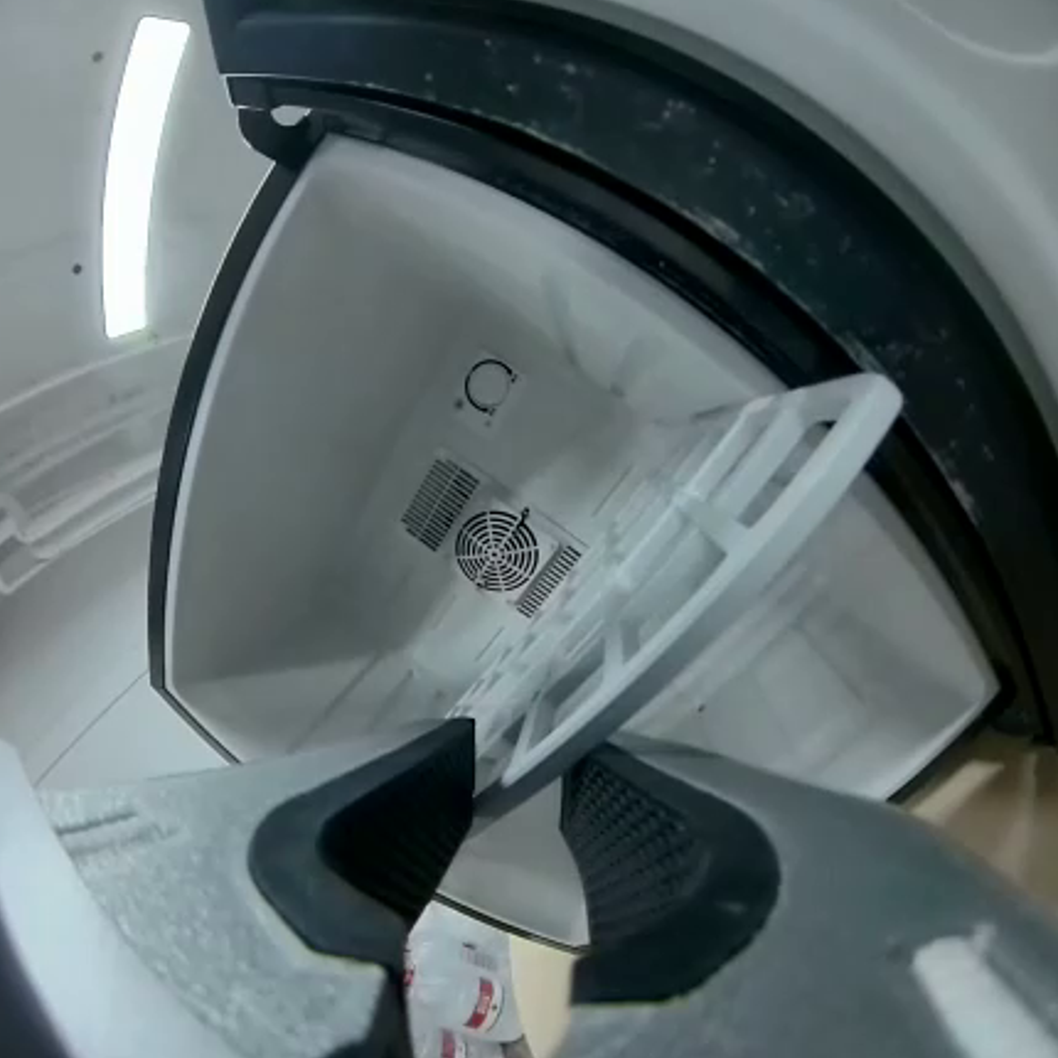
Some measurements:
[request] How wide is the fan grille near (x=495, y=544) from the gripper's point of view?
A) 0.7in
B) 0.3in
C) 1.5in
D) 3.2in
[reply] D
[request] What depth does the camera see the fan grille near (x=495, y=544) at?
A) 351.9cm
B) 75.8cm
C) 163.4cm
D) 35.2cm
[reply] D
